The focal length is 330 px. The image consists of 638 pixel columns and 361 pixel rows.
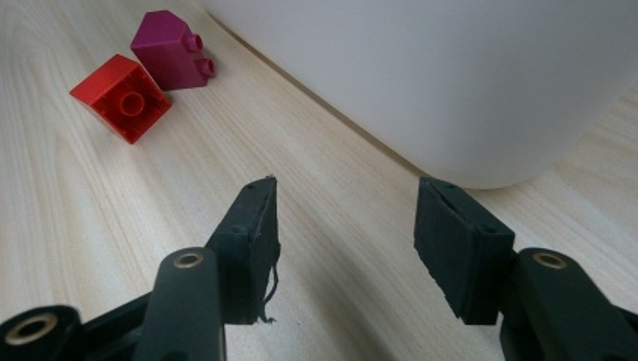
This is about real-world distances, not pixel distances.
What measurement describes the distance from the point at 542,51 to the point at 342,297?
9.7 cm

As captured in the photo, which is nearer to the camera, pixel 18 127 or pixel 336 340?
pixel 336 340

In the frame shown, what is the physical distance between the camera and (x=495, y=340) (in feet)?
0.354

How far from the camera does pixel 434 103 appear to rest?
0.334ft

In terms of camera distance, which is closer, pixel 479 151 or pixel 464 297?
pixel 464 297

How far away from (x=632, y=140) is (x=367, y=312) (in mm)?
134

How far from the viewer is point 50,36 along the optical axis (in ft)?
0.817

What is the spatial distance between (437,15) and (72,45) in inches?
10.58

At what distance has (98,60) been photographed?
0.224m

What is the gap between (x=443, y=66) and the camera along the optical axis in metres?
0.090

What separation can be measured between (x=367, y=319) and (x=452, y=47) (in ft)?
0.302

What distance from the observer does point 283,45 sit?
154 millimetres

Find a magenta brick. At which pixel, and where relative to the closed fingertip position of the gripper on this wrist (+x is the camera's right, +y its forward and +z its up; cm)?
(172, 51), offset (-8.6, 6.0, 7.5)

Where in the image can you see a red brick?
[121,98]

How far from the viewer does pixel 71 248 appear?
0.149 metres

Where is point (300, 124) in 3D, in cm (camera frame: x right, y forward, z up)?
(-0.9, 16.8, 2.9)

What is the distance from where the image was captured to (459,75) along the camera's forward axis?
3.49 inches

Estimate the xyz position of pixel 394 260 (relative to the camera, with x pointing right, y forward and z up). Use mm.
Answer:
(30, 126, -31)
